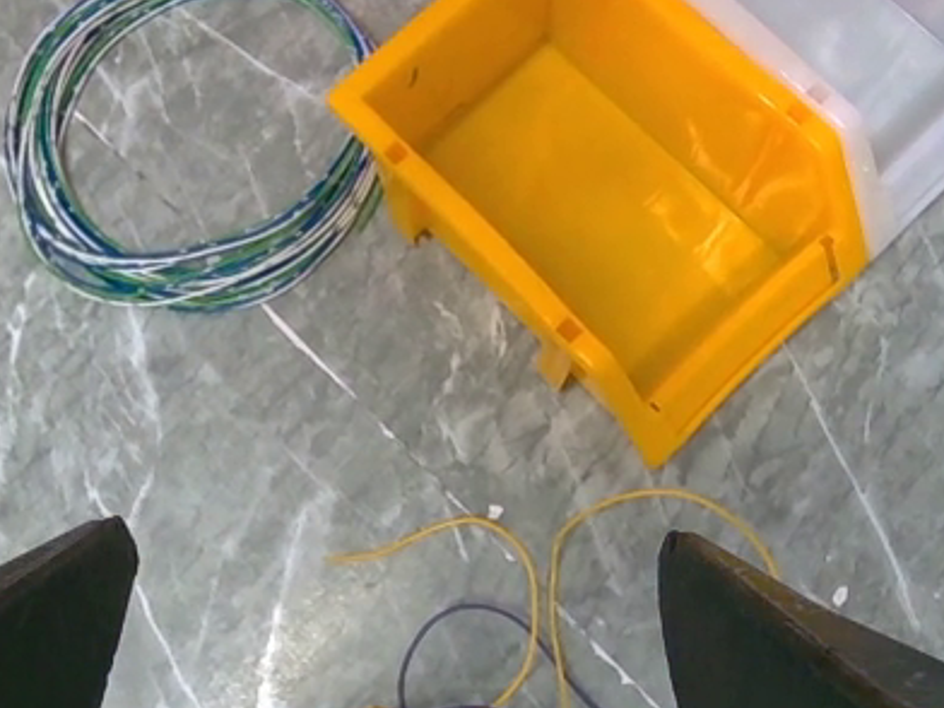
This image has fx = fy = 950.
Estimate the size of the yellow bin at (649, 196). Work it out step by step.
Physical span ≈ 18.0 cm
Opposite edges: (441, 0), (778, 343)
Apparent span = √((778 - 441)² + (343 - 0)²) = 481 px
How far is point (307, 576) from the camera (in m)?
0.39
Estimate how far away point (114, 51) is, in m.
0.43
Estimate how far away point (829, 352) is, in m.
0.39
